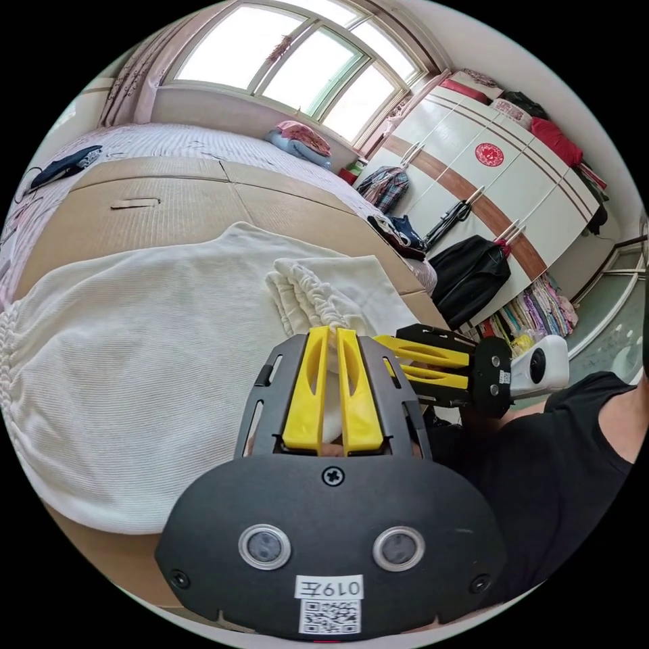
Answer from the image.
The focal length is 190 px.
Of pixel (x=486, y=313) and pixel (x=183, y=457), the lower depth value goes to pixel (x=183, y=457).
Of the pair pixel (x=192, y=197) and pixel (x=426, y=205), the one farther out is pixel (x=426, y=205).
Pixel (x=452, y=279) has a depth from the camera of 2.02 metres.
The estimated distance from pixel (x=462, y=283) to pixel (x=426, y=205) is 1.24 metres.
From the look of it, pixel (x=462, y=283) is 1.93 metres from the camera.
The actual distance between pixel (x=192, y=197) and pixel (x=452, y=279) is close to 2.54 metres.
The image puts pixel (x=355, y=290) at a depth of 0.49 metres.
